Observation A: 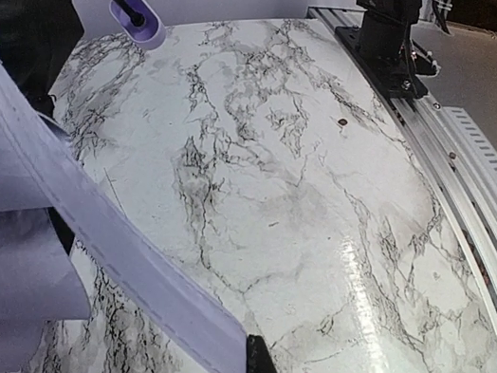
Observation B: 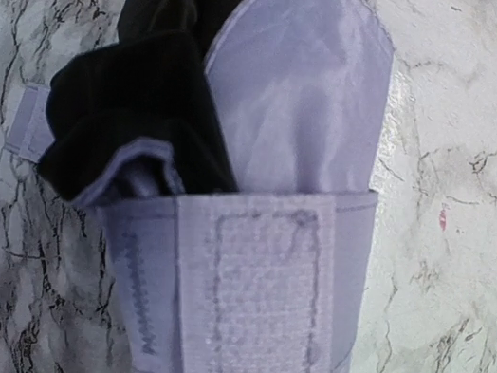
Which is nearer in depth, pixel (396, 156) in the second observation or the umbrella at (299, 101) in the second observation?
the umbrella at (299, 101) in the second observation
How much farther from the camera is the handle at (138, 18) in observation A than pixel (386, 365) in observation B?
8.9 centimeters
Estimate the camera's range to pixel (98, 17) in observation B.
around 11.3 centimeters
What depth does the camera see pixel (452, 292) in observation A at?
around 19.4 centimeters
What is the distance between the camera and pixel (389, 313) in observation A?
around 18.9 centimeters
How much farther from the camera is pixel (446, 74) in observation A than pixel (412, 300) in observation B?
27.6 centimeters
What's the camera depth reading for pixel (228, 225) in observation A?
around 23.5 centimeters
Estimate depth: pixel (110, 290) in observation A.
around 19.9 centimeters
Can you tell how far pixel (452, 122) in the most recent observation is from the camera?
around 12.7 centimeters
